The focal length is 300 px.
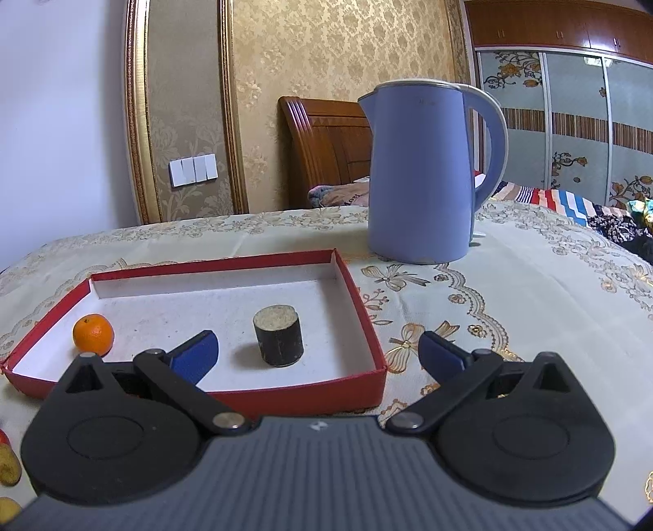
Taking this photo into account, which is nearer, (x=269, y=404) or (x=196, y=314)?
(x=269, y=404)

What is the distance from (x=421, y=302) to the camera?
0.926ft

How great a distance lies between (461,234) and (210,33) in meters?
1.10

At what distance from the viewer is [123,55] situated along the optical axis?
668 mm

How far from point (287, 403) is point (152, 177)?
37.28 inches

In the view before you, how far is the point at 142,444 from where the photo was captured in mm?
43

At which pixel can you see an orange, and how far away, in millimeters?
[93,334], 210 millimeters

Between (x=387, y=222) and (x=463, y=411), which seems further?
(x=387, y=222)

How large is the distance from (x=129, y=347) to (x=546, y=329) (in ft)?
1.26

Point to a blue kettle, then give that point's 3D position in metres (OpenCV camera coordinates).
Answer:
(425,176), at (0.128, -0.101, 0.341)

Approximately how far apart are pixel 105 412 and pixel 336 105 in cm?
149.5

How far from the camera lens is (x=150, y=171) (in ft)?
2.80

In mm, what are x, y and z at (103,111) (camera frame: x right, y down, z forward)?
(-734, -505, 749)

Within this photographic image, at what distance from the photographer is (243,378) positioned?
20.3 cm

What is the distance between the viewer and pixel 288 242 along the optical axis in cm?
46.8

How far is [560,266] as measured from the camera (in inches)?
12.58

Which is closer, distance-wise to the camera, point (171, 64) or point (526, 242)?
point (526, 242)

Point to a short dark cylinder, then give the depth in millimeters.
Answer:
(278, 336), 203 millimeters

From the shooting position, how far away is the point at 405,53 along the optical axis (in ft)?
5.50

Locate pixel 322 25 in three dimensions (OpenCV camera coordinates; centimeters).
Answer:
(1.7, -117.8, 120.1)
